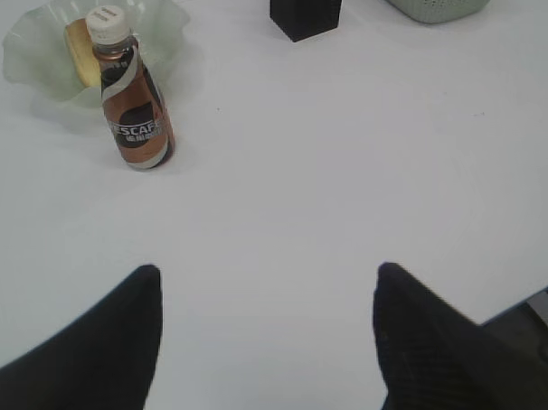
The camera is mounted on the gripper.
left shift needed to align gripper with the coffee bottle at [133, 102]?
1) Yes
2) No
1)
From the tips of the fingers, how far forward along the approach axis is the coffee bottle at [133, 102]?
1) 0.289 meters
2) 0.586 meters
1)
